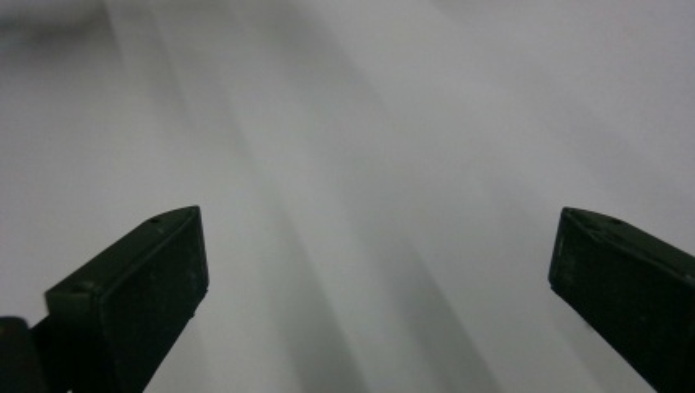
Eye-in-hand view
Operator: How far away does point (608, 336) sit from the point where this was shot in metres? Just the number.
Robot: 0.075
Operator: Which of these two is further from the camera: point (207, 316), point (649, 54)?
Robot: point (649, 54)
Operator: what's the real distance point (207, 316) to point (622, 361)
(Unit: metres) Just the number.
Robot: 0.146
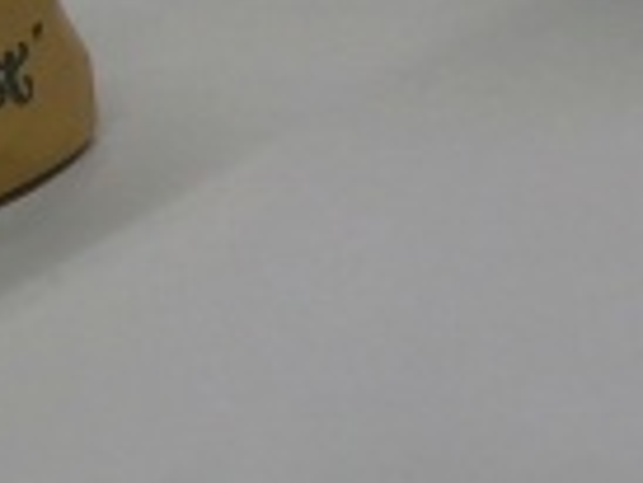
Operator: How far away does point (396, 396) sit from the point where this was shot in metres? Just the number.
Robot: 0.189
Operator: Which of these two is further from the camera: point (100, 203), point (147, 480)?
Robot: point (100, 203)
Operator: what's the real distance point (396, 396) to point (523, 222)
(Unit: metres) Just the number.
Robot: 0.062
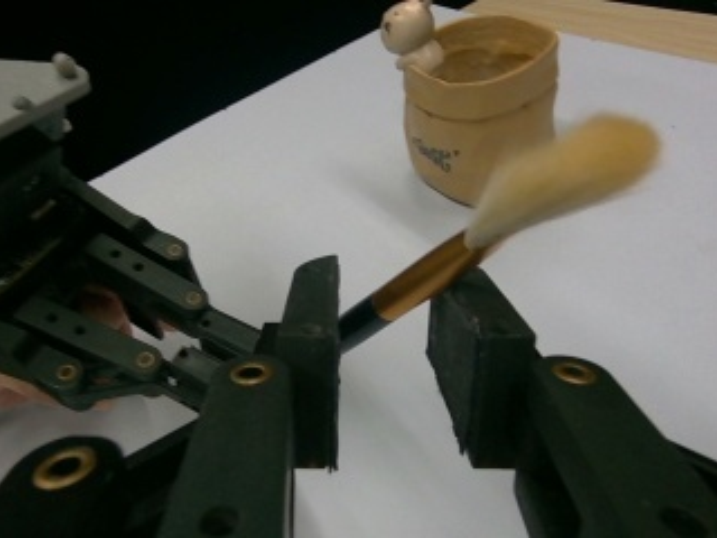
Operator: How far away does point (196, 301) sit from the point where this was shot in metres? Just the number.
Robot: 0.167
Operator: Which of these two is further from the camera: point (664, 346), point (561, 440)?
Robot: point (664, 346)
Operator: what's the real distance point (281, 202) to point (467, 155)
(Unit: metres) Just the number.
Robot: 0.133
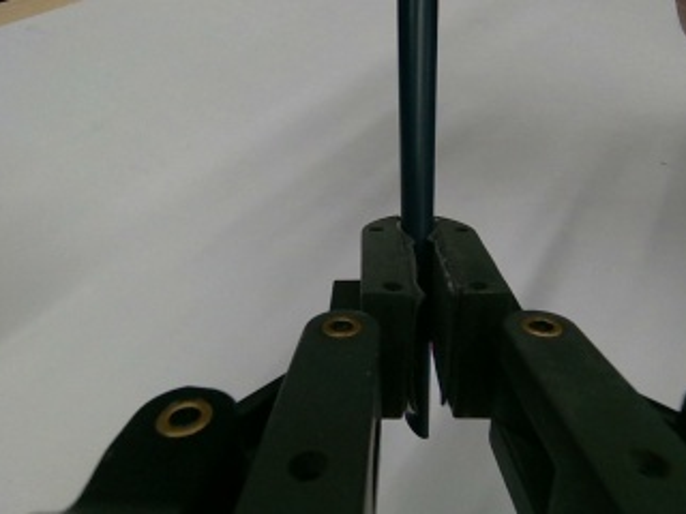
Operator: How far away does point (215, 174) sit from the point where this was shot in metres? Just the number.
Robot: 0.207
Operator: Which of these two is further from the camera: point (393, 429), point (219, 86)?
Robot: point (219, 86)
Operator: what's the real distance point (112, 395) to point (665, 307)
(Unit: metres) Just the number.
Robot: 0.184
